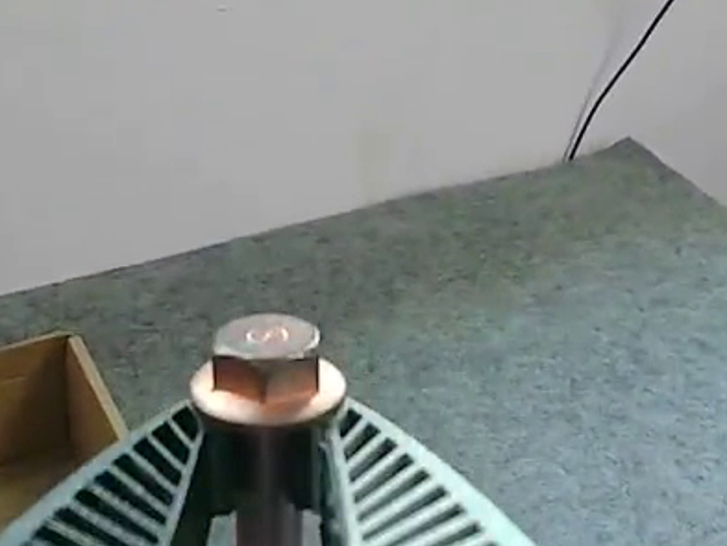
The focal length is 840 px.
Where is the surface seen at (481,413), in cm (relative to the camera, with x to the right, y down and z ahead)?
(6.2, 7.4, 45.3)

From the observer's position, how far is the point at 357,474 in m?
0.100

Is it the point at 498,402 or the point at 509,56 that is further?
the point at 509,56

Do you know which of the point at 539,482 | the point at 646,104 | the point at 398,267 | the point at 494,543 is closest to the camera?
the point at 494,543

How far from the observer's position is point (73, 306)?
1.438 ft

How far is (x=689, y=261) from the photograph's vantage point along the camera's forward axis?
623 millimetres

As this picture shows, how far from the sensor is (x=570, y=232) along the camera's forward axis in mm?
623

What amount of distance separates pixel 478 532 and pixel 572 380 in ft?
1.363

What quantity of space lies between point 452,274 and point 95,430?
11.57 inches

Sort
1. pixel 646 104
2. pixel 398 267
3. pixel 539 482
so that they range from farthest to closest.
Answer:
pixel 646 104
pixel 398 267
pixel 539 482

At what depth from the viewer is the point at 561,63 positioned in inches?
24.85

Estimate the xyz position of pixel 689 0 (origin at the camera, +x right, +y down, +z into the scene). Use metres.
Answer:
(0.250, -0.211, 0.682)

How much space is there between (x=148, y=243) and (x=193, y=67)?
110 mm

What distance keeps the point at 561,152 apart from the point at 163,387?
1.374 feet

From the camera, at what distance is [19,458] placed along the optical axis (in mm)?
338

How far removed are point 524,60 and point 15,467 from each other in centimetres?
43.4

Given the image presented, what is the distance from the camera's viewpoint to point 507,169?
66.9cm

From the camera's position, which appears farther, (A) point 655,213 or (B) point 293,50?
(A) point 655,213

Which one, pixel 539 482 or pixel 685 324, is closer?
pixel 539 482

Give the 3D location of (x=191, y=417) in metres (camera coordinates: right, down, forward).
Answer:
(-0.024, 0.020, 0.116)

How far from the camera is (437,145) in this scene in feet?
1.965

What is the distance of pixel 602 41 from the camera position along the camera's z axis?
2.115 feet

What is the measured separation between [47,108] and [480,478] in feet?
0.912
